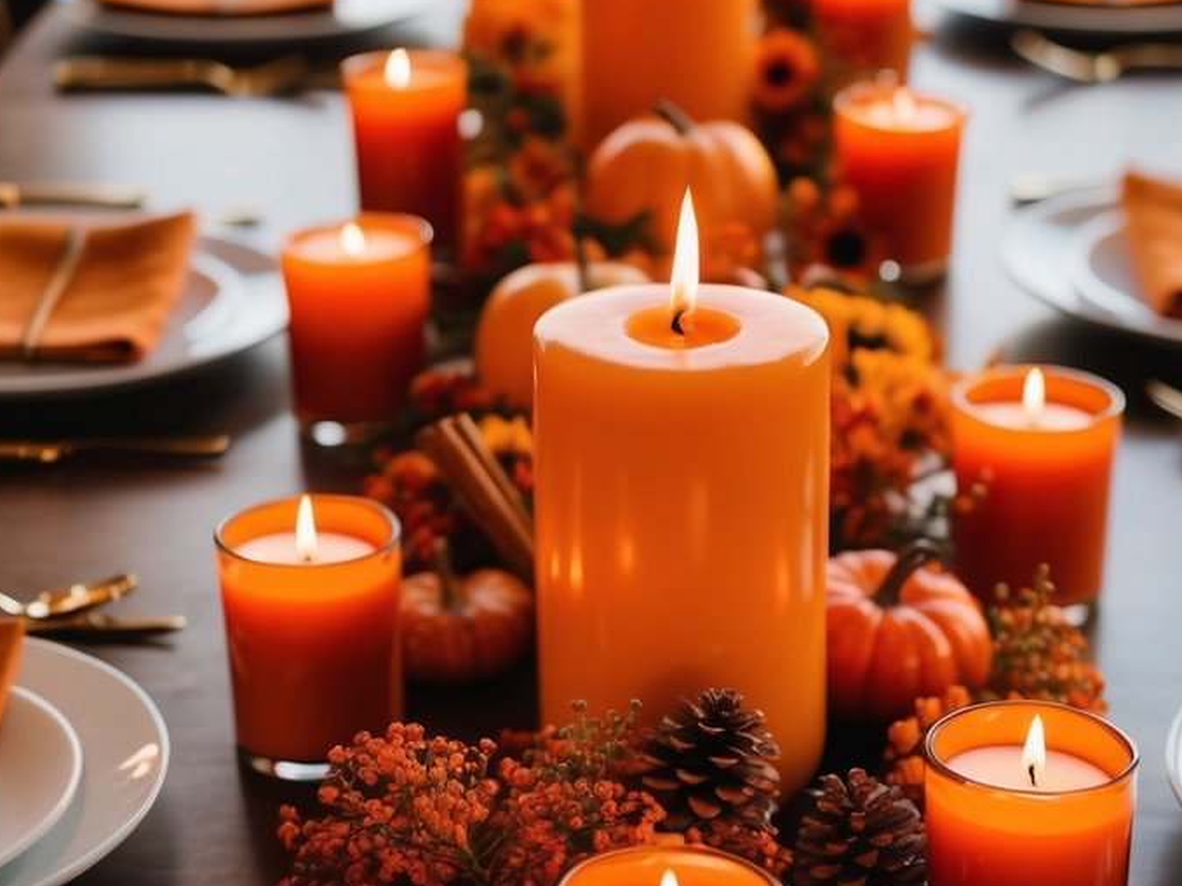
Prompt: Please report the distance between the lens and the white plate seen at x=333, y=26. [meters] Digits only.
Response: 2.26

